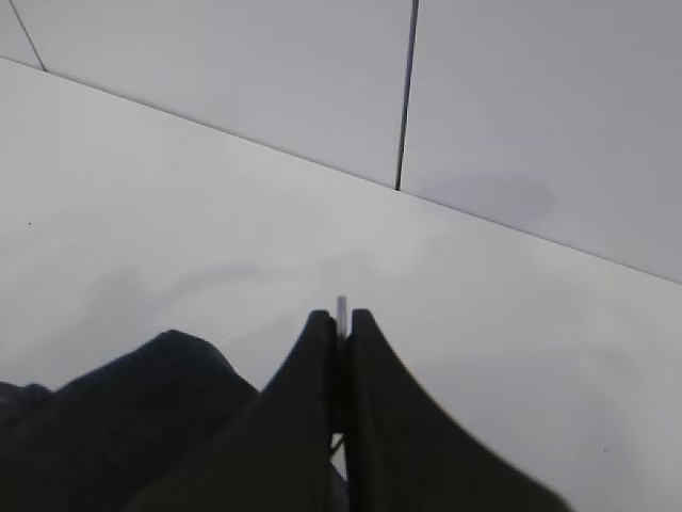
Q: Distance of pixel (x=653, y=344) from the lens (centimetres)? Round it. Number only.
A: 34
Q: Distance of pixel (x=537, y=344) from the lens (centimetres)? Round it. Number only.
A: 34
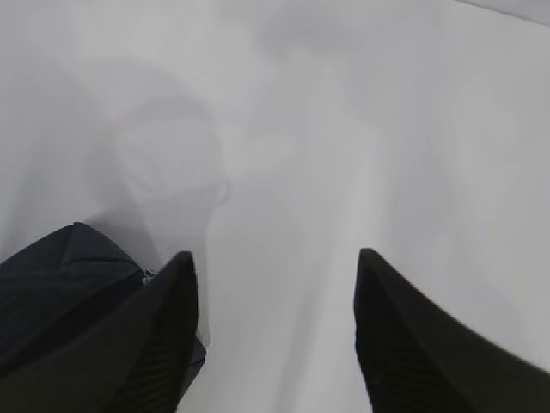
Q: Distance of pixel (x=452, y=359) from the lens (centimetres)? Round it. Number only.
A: 7
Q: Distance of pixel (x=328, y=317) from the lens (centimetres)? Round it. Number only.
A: 31
